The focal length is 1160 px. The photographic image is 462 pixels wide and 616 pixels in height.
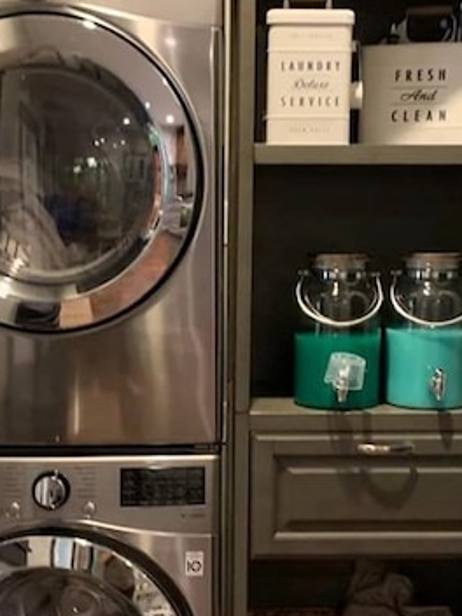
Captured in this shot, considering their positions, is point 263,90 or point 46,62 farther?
point 263,90

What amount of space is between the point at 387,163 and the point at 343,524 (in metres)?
0.67

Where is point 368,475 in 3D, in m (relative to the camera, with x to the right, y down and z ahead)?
(0.26, 0.31, 2.14)

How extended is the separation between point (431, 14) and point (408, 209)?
419mm

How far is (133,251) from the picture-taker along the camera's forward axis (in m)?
2.03

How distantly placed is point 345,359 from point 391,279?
1.49 feet

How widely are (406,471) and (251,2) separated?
34.9 inches

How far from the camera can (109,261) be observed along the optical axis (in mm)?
2062

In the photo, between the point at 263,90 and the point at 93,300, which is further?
the point at 263,90

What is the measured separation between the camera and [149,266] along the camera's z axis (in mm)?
2021

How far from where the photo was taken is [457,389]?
2.16 metres

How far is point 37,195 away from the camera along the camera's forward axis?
2.11 m

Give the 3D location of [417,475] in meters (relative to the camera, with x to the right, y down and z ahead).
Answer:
(0.35, 0.31, 2.14)

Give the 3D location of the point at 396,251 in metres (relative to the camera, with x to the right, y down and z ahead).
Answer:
(0.36, -0.12, 2.57)

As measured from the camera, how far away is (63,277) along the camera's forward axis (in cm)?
208

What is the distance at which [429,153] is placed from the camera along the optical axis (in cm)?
211

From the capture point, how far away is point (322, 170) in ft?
8.29

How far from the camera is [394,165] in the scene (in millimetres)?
2148

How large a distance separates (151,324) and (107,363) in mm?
105

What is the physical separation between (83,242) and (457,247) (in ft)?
2.95
